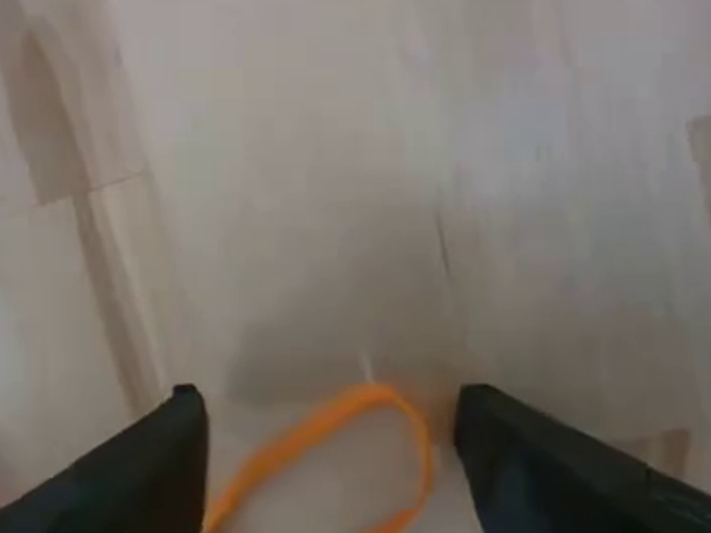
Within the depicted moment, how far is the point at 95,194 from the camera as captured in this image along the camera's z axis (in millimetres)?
110

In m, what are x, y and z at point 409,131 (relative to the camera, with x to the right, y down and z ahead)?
(0.009, -0.022, 0.108)

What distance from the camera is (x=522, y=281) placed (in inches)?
4.27

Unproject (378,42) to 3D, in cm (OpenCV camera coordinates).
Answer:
(0.3, -3.7, 10.8)

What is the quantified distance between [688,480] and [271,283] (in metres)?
0.08

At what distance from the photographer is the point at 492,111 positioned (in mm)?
108

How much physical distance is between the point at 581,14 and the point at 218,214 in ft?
0.22

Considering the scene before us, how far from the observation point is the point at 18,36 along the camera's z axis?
0.361 feet

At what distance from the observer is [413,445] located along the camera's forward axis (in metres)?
0.11

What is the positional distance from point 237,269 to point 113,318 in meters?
0.03

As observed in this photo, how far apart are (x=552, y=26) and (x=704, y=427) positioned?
0.07m

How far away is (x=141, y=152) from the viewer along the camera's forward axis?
4.33 inches

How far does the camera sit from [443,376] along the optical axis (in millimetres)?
109

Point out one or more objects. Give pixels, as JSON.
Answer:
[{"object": "orange rubber band", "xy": [332, 504]}]

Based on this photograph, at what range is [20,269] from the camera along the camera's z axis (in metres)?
0.11
